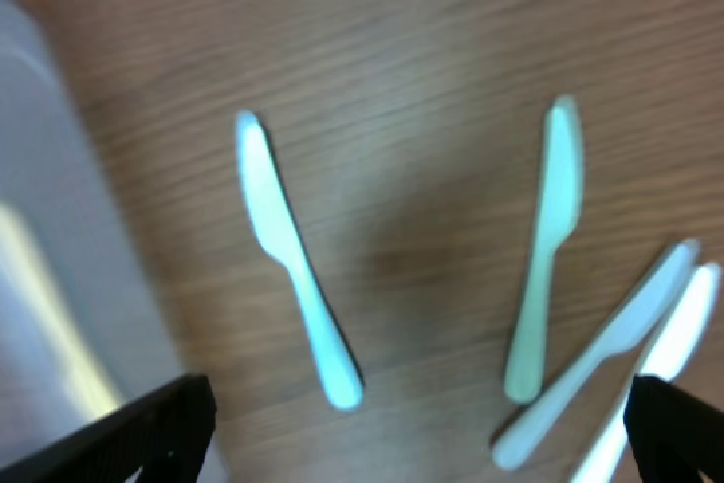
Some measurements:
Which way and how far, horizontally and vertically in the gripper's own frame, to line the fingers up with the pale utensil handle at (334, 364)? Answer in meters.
0.050 meters to the left; 0.113 meters down
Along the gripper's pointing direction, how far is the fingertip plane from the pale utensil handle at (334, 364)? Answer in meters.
0.144 meters
